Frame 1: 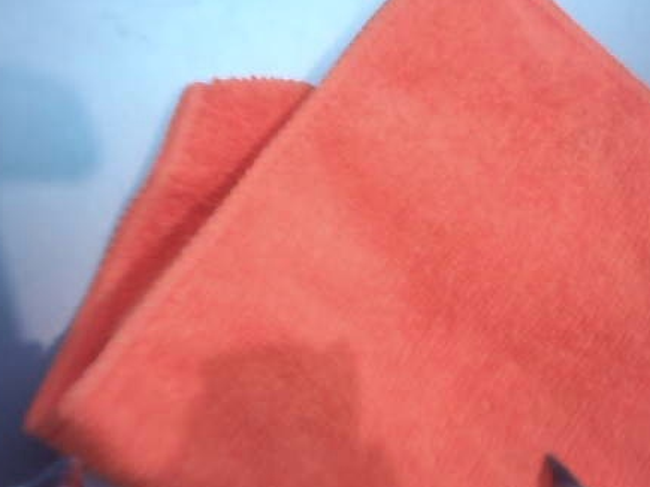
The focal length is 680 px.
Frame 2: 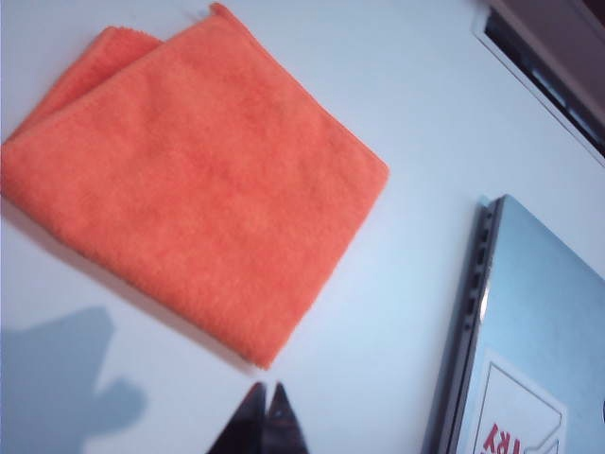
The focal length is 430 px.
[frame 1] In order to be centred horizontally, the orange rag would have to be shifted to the left.
